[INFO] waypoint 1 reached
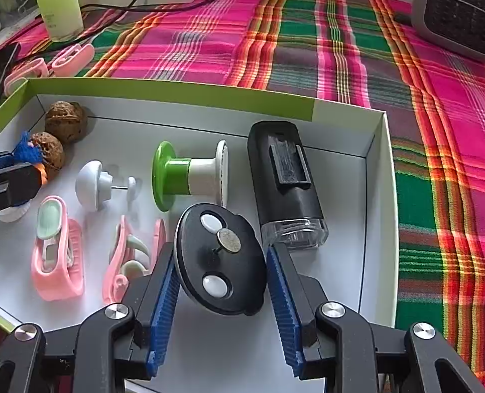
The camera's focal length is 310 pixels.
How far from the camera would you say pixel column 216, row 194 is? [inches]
Pixel column 216, row 194 is at a depth of 5.2 inches.

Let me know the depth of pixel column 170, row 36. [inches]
In camera coordinates, pixel column 170, row 36 has a depth of 10.2 inches.

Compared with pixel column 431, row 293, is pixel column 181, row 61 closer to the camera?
no

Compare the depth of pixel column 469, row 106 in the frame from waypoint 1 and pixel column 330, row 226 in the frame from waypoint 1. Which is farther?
Between pixel column 469, row 106 in the frame from waypoint 1 and pixel column 330, row 226 in the frame from waypoint 1, the object deeper in the scene is pixel column 469, row 106 in the frame from waypoint 1.

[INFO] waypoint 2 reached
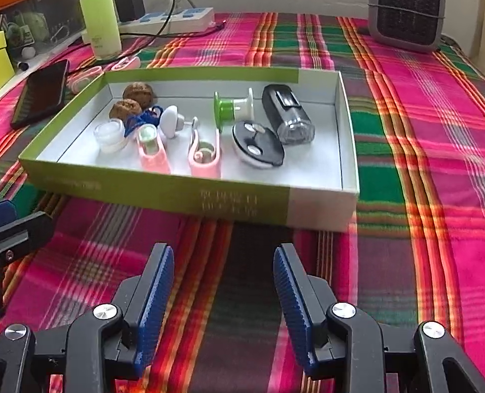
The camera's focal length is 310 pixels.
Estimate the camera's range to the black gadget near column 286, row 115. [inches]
The camera sees the black gadget near column 286, row 115 at a depth of 9.0 inches.

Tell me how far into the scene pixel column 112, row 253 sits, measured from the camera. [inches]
Pixel column 112, row 253 is at a depth of 7.1 inches.

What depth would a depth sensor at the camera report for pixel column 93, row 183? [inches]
Pixel column 93, row 183 sits 7.5 inches from the camera.

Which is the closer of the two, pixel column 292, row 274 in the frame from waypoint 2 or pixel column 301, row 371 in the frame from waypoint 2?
Between pixel column 292, row 274 in the frame from waypoint 2 and pixel column 301, row 371 in the frame from waypoint 2, the one more in the foreground is pixel column 292, row 274 in the frame from waypoint 2.

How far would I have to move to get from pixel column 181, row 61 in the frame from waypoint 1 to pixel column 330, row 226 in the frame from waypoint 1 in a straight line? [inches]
The segment joining pixel column 181, row 61 in the frame from waypoint 1 and pixel column 330, row 226 in the frame from waypoint 1 has a length of 7.1 inches.

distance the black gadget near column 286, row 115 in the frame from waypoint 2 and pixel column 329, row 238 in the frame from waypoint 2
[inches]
Straight-line distance, the black gadget near column 286, row 115 in the frame from waypoint 2 to pixel column 329, row 238 in the frame from waypoint 2: 4.0 inches.

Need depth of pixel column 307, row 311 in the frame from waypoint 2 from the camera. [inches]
From where the picture was taken, pixel column 307, row 311 in the frame from waypoint 2 is about 3.2 inches away.

